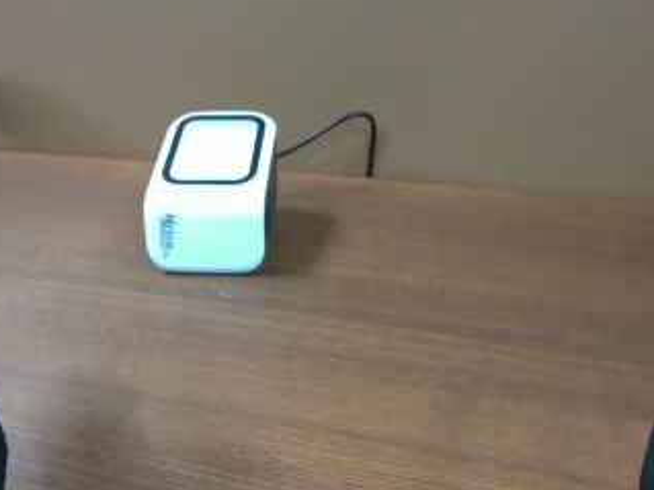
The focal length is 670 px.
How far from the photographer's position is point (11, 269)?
1.669 feet

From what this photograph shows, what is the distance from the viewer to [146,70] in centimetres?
65.6

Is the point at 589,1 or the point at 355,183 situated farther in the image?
the point at 355,183

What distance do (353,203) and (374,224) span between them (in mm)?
41

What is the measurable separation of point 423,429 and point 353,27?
37.1 cm

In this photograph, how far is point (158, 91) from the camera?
26.11 inches

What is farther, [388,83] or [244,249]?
[388,83]

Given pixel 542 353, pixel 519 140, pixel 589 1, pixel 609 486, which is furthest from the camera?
pixel 519 140

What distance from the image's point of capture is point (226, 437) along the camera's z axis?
0.35 metres

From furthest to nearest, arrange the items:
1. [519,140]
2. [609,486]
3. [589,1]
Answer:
[519,140] → [589,1] → [609,486]

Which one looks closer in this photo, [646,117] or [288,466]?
[288,466]

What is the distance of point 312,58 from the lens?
608 millimetres

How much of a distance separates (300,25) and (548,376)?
375 mm

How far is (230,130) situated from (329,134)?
0.465 ft

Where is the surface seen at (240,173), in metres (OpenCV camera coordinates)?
(-0.064, -0.053, 0.490)

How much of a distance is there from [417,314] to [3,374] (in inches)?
10.25

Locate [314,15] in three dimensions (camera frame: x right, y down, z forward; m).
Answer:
(-0.011, -0.207, 0.587)

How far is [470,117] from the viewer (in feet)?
1.97

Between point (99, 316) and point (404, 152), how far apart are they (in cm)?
32.0

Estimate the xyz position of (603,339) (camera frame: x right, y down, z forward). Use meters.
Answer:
(0.173, 0.058, 0.420)

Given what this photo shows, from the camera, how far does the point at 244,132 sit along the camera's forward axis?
0.52 meters

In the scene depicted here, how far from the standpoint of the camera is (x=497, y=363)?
402 mm

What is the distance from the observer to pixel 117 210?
23.61 inches
